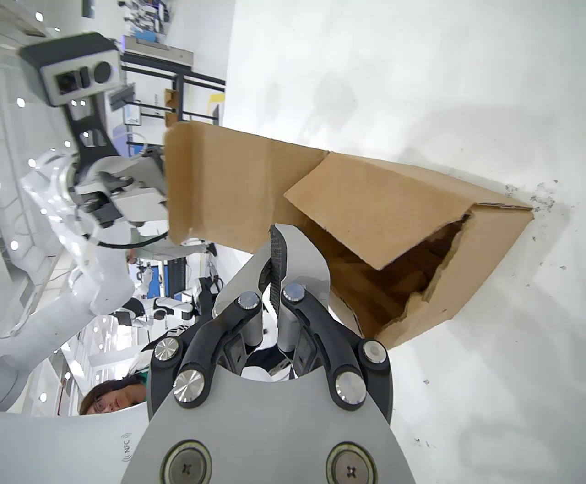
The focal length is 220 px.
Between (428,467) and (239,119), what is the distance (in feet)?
1.831

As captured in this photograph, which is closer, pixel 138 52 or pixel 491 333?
pixel 491 333

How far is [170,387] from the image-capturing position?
6.4 centimetres

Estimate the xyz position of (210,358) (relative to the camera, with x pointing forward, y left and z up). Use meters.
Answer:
(0.064, 0.019, -0.034)

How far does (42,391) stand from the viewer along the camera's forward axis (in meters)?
3.327

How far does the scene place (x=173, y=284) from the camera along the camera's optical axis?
110.82 inches

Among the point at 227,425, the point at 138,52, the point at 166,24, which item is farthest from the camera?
the point at 166,24

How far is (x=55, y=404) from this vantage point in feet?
11.387

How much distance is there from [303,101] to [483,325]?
283mm

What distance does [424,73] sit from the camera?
5.60 inches

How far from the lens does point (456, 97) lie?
0.128 meters

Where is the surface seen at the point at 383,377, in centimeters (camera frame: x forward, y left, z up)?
(6.4, -3.3, -4.1)

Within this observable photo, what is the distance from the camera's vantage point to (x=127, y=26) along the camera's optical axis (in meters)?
3.912

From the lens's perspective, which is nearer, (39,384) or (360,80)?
(360,80)

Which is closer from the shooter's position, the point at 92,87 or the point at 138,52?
the point at 92,87

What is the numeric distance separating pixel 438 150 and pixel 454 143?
0.011 m

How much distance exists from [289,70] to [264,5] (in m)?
0.156

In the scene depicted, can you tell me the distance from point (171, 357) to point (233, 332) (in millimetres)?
21

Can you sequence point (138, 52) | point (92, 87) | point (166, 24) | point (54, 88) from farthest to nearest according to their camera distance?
point (166, 24)
point (138, 52)
point (92, 87)
point (54, 88)

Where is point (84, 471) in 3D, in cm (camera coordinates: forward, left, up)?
(25.7, 24.3, -29.5)

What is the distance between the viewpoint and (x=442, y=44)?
12.9 cm

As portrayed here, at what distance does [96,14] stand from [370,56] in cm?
641.9

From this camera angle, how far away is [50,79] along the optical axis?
0.141m
